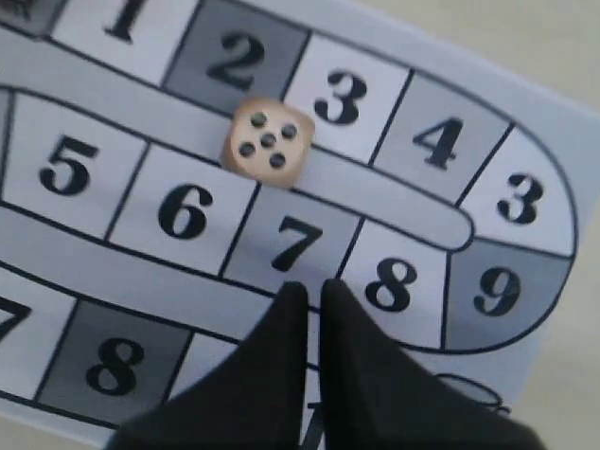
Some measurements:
- Distance of the surface at (x=531, y=317) from the lens?
- 206 mm
- Tell me the distance from the viewpoint to the board at pixel (x=81, y=236).
- 184 mm
- What's the range from the camera to the surface at (x=260, y=129)?
- 162 mm
- the surface at (x=414, y=50) vs the die at pixel (x=267, y=140), which is further away
- the surface at (x=414, y=50)
- From this vantage point, how far off is the surface at (x=56, y=410)?
- 186 mm
